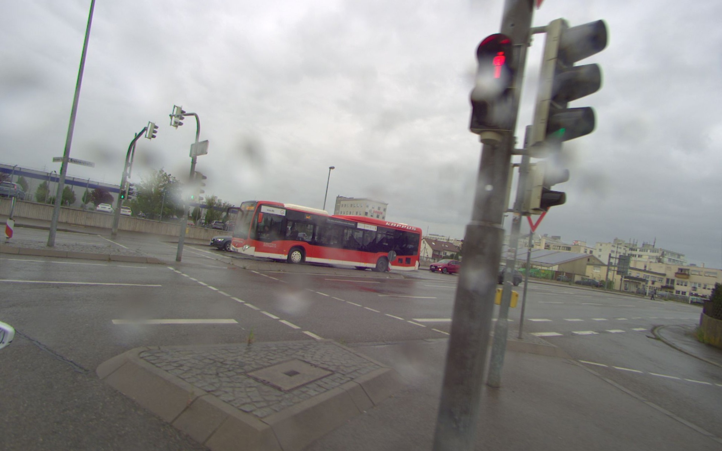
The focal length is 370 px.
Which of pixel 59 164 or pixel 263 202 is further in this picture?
pixel 263 202

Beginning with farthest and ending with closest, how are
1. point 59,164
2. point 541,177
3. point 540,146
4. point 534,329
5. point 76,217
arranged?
point 76,217, point 59,164, point 534,329, point 541,177, point 540,146

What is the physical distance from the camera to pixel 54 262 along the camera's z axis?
9.41m

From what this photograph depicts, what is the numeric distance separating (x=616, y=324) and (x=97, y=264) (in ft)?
62.5

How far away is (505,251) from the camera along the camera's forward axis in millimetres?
2543

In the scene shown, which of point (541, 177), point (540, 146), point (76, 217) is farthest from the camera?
point (76, 217)

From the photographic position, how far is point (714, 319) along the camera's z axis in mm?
13340

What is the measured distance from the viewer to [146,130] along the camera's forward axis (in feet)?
67.7

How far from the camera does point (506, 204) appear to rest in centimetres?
257

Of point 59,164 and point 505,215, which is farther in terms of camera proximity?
point 59,164

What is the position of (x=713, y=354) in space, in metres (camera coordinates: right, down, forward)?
(10.65, 3.49, 11.26)

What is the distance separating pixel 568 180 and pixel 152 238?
26157 mm

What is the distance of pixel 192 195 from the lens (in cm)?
1386

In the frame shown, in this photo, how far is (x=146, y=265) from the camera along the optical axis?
1139cm

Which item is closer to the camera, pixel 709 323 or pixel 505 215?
pixel 505 215

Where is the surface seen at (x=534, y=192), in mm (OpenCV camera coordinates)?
(2217, -534, 4778)

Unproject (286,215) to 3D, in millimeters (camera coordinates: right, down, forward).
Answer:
(-3895, -972, 18912)

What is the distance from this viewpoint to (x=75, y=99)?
453 inches

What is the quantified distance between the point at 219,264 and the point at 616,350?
1325cm

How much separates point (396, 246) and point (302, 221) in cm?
684

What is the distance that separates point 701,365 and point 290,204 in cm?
1664

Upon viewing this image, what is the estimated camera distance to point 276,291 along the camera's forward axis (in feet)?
33.1

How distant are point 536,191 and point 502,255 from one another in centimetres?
239
